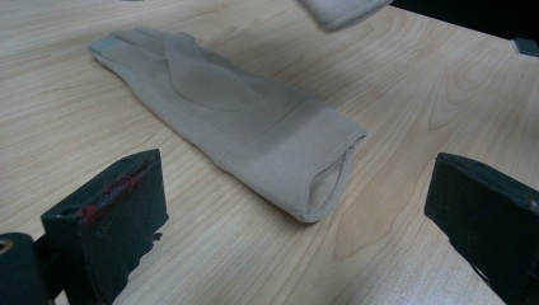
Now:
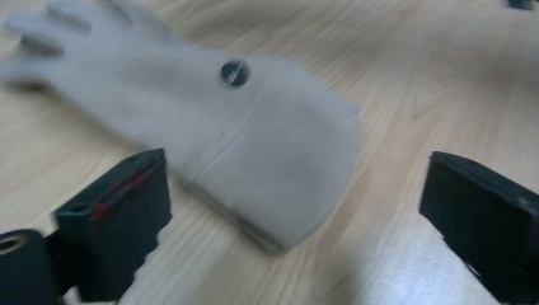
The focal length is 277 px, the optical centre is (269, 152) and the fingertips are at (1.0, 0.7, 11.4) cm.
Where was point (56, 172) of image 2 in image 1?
[118, 137]
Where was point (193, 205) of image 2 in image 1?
[226, 178]
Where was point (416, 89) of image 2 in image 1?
[432, 108]
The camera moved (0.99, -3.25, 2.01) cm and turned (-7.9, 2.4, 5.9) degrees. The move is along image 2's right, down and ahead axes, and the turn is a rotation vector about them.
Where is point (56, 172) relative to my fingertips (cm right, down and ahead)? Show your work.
In image 1: (118, 137)
Lens distortion: small
Corrected for the turn = (118, 137) rotated by (7.9, -2.4, -5.9) degrees = (98, 114)
Disparity in y = 114 − 172 = -58 px
Pixels from centre = 114 − 152 = -38 px
Depth = (focal length × move down − pixels from centre × move ahead) ÷ disparity = (277 × (-3.25) − (-38) × 2.01) ÷ (-58) = (-900.25 − (-76.38)) ÷ (-58) = -823.87 ÷ (-58) = 14.2 cm
Right of the camera ≈ -11.1 cm
Down from the camera ≈ 1.0 cm
Offset = (right, down, depth) − fingertips = (-11.1, 1.0, 14.2) − (1.0, 0.7, 11.4) = (-12.1, 0.3, 2.8) cm
Would the fingertips close on that exact spot? no
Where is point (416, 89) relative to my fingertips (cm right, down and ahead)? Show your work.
In image 1: (432, 108)
Lens distortion: small
Corrected for the turn = (432, 108) rotated by (7.9, -2.4, -5.9) degrees = (415, 53)
Disparity in y = 53 − 89 = -36 px
Pixels from centre = 53 − 152 = -99 px
Depth = (focal length × move down − pixels from centre × move ahead) ÷ disparity = (277 × (-3.25) − (-99) × 2.01) ÷ (-36) = (-900.25 − (-198.99)) ÷ (-36) = -701.26 ÷ (-36) = 19.5 cm
Right of the camera = (x − centre x) × depth ÷ focal length = (416 − 269) × 19.5 ÷ 277 = 10.3 cm
Down from the camera = (y − centre y) × depth ÷ focal length = (89 − 152) × 19.5 ÷ 277 = -4.4 cm
Offset = (right, down, depth) − fingertips = (10.3, -4.4, 19.5) − (1.0, 0.7, 11.4) = (9.3, -5.1, 8.1) cm
Would the fingertips close on that exact spot? no
